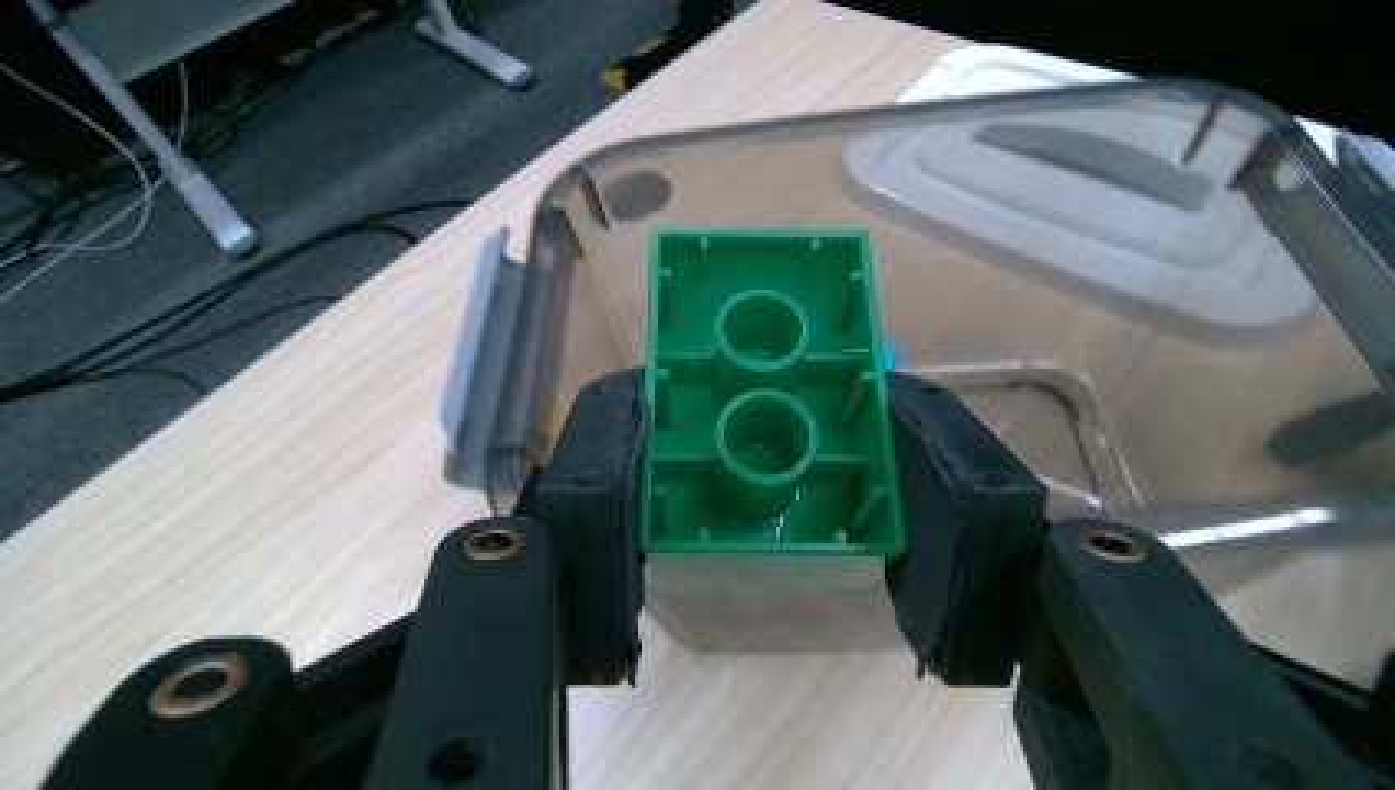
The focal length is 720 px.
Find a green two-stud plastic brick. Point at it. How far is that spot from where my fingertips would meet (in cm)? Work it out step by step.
Where the fingertips would meet: at (758, 442), depth ≈ 11.4 cm
Green two-stud plastic brick: at (764, 390), depth ≈ 10.2 cm
Forward = object depth - fingertip depth = 10.2 - 11.4 = -1.2 cm
Right of the fingertips ≈ 0.0 cm
Down from the fingertips ≈ -0.8 cm
Straight-line distance = √(forward² + right² + down²) = √((-1.2)² + 0.0² + (-0.8)²) = 1.4 cm
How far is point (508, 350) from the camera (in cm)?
21.1
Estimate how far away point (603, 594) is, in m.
0.076
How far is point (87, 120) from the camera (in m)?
1.675
